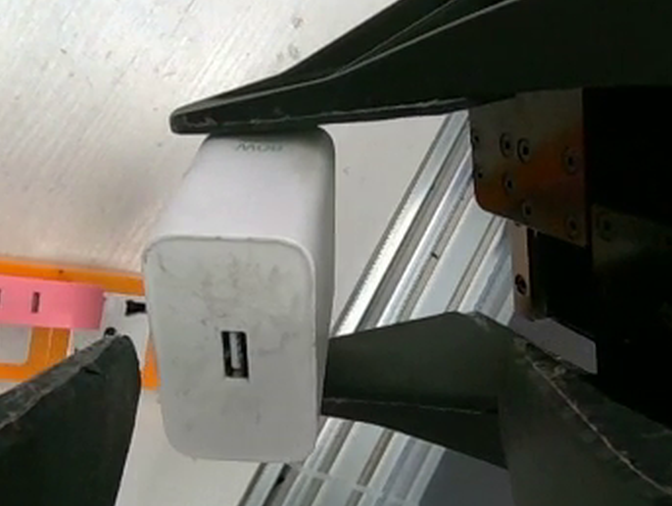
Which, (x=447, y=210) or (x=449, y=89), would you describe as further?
(x=447, y=210)

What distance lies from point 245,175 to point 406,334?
73 millimetres

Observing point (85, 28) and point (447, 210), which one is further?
point (447, 210)

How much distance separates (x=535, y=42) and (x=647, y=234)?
0.150 feet

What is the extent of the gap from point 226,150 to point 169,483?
272 mm

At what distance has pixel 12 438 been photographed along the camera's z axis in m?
0.097

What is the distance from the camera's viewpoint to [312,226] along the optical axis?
144 mm

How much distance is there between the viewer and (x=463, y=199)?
18.53 inches

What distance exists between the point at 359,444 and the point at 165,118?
217 millimetres

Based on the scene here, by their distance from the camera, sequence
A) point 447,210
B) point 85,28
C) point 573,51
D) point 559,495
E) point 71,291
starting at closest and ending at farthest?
point 559,495 → point 573,51 → point 71,291 → point 85,28 → point 447,210

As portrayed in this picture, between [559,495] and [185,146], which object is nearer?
[559,495]

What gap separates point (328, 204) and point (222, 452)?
56 millimetres

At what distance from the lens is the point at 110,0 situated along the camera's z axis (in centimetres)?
35.1

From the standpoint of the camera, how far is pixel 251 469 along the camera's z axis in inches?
16.35

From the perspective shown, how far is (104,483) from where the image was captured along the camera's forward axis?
133 millimetres

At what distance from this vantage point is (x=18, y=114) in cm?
33.7

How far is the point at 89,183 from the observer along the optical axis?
355mm

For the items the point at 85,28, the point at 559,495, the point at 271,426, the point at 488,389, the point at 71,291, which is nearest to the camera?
the point at 559,495

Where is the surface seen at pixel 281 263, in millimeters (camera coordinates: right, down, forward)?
(-10, 2, 138)

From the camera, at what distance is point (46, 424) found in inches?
4.21

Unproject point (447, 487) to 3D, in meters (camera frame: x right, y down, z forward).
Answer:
(0.072, 0.150, 0.489)

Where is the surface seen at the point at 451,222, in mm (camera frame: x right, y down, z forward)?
(70, -18, 468)

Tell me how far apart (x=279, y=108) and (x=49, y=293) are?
5.66 inches
